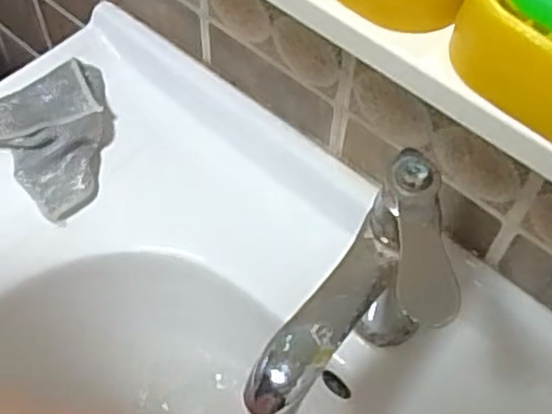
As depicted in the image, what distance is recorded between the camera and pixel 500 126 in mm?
258

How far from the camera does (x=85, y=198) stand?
61.3 centimetres

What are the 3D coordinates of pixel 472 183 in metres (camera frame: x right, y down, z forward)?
(0.137, -0.017, 0.493)

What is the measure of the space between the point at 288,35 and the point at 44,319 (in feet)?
1.11

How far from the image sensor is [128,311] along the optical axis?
2.150 ft

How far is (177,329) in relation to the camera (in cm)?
65.6

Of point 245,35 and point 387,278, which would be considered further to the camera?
point 245,35

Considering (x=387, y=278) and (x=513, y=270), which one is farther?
(x=513, y=270)

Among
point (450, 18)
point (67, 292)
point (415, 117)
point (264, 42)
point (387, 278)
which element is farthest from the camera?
point (67, 292)

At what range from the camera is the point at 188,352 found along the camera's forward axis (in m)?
0.66

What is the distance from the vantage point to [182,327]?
651 mm

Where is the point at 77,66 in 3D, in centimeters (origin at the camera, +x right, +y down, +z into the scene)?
(-18.8, -13.4, 66.2)

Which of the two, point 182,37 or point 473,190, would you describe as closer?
point 473,190

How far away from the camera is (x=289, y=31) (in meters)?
0.52

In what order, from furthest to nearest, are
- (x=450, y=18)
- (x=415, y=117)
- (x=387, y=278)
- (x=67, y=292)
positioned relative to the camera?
(x=67, y=292) > (x=415, y=117) > (x=387, y=278) > (x=450, y=18)

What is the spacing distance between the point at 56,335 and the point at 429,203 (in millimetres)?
406

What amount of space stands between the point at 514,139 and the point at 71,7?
64.6 centimetres

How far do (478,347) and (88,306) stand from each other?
33.9cm

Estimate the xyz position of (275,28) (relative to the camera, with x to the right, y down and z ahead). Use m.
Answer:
(0.000, -0.138, 0.535)

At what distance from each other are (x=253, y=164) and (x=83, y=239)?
156 mm

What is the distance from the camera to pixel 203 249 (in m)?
0.60

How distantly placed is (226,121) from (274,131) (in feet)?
0.15

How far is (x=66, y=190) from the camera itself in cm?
61.1
